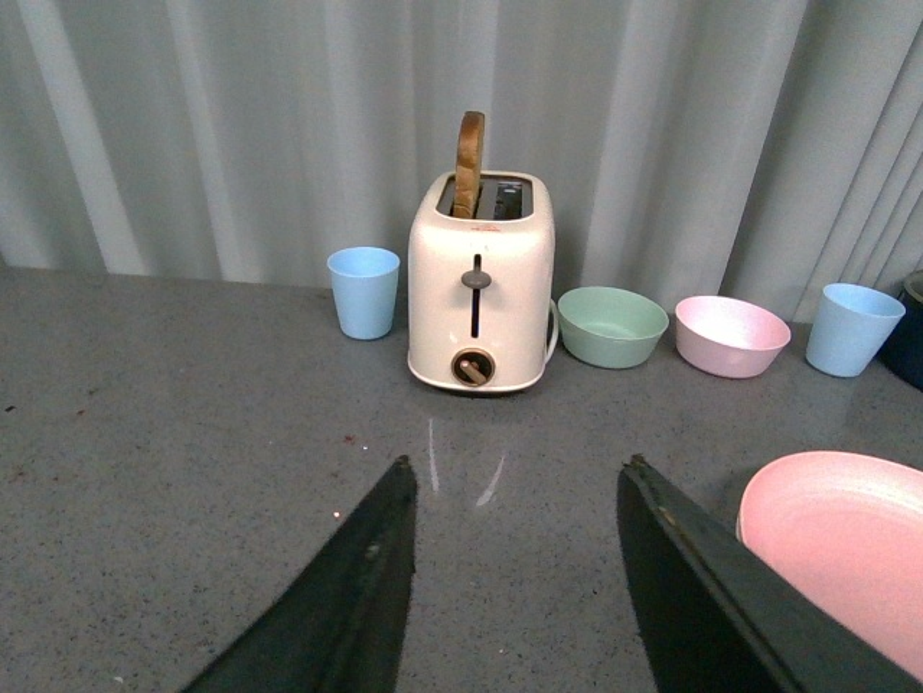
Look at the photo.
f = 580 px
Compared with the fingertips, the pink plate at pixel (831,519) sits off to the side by 27 cm to the right.
